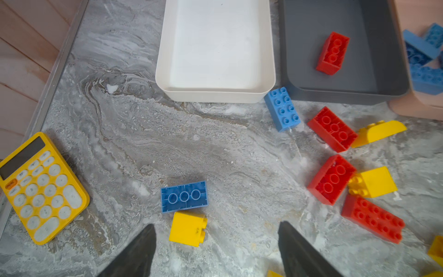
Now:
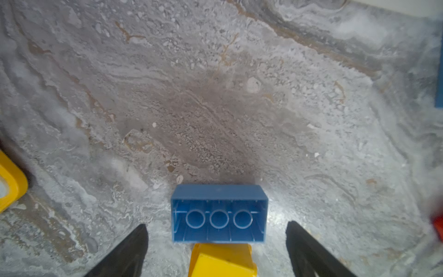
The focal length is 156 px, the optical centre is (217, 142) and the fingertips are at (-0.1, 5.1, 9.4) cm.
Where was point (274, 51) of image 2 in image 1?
[202, 123]
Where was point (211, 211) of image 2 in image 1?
[180, 192]
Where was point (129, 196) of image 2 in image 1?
[140, 201]
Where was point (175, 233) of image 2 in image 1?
[163, 207]
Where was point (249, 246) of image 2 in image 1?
[205, 216]
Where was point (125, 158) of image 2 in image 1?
[139, 180]
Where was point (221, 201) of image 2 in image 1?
[185, 188]
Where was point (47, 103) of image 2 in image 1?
[106, 160]
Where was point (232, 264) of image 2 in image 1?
[191, 216]
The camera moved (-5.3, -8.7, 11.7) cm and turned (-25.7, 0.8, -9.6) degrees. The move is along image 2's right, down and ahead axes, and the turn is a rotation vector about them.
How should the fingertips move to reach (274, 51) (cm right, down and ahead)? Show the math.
Same point in image 1: (202, 123)
Lens distortion: small
With the camera's turn undone = (202, 123) rotated by (25.7, -0.8, 9.6) degrees = (208, 39)
Parallax in x = 208 - 274 = -66 px
Pixels from centre = 208 - 217 = -9 px
Depth = (focal length · move right - pixels from centre · move ahead) / parallax = (156 · (-5.3) - (-9) · 11.7) / (-66) = (-826.8 - (-105.3)) / (-66) = -721.5 / (-66) = 10.9 cm
Right of the camera ≈ 4.0 cm
Down from the camera ≈ -6.0 cm
From the fingertips = (right, down, depth) - fingertips = (4.0, -6.0, 10.9) - (-0.1, 5.1, 9.4) = (4.1, -11.1, 1.5) cm
If I closed now, would that point be between the fingertips? no
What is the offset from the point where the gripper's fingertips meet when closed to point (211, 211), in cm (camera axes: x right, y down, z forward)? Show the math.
Same point in image 1: (180, 192)
Lens distortion: small
With the camera's turn undone = (180, 192) rotated by (25.7, -0.8, 9.6) degrees = (177, 114)
Parallax in y = 114 - 211 = -97 px
Pixels from centre = 114 - 142 = -28 px
Depth = (focal length · move down - pixels from centre · move ahead) / parallax = (156 · (-8.7) - (-28) · 11.7) / (-97) = (-1357.2 - (-327.6)) / (-97) = -1029.6 / (-97) = 10.6 cm
Right of the camera ≈ -0.4 cm
Down from the camera ≈ 4.4 cm
From the fingertips = (right, down, depth) - fingertips = (-0.4, 4.4, 10.6) - (-0.1, 5.1, 9.4) = (-0.3, -0.7, 1.2) cm
If I closed now, would that point be between the fingertips? maybe
